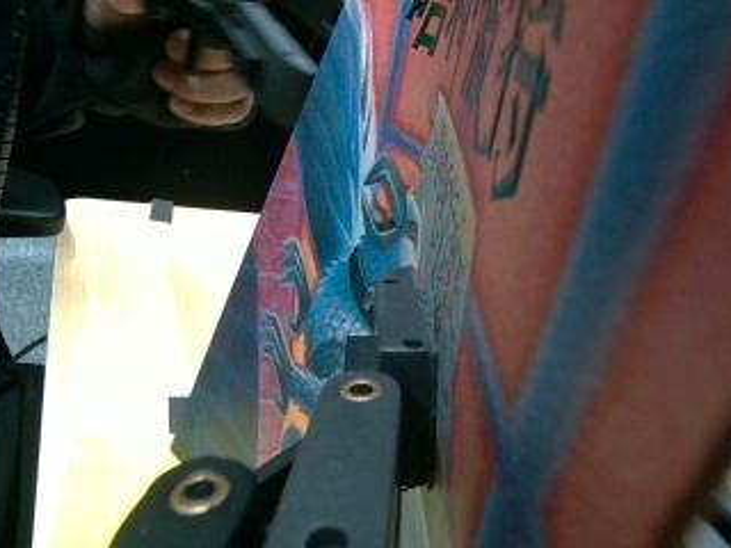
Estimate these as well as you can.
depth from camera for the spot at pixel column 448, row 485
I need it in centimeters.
8.3
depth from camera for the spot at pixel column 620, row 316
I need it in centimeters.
5.1
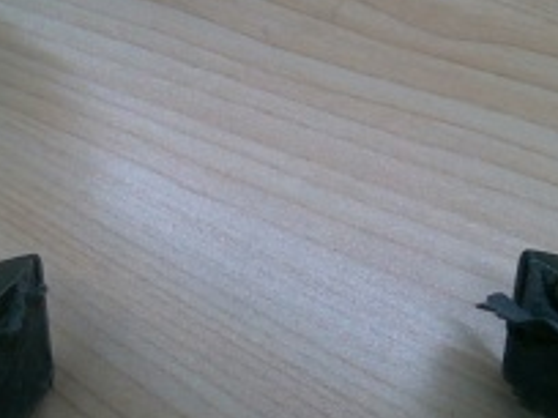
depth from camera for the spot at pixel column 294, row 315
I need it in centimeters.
10.6
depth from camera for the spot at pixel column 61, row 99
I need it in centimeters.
12.9
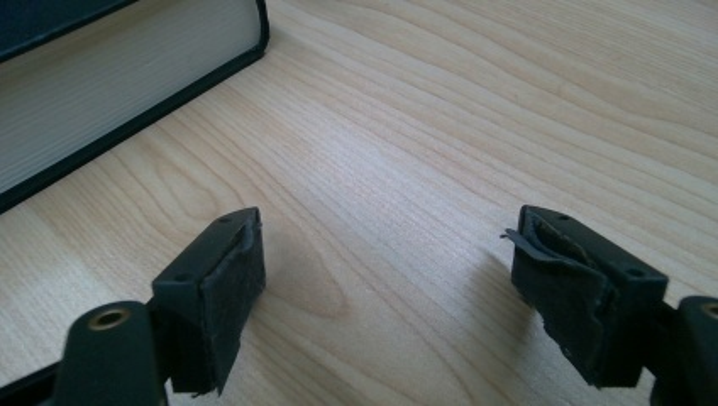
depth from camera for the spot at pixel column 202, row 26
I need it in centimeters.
12.7
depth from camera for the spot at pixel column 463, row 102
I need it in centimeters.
13.8
